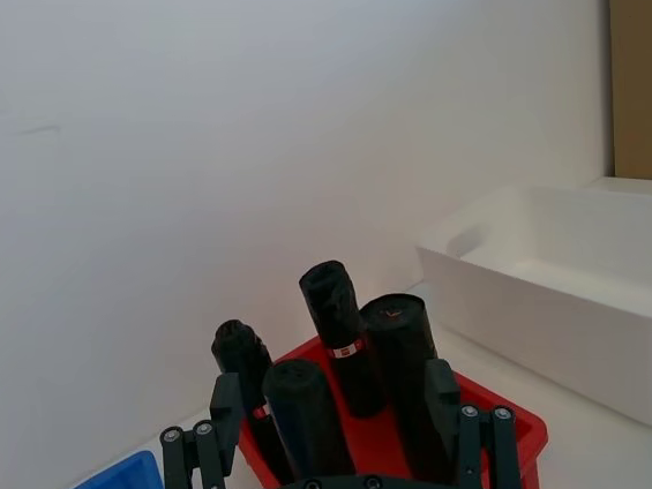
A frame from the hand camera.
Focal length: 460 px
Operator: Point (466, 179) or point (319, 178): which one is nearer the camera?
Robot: Point (319, 178)
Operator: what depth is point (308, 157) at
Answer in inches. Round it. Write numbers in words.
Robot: Twenty-one inches
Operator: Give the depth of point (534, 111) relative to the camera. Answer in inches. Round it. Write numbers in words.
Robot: Twenty-eight inches
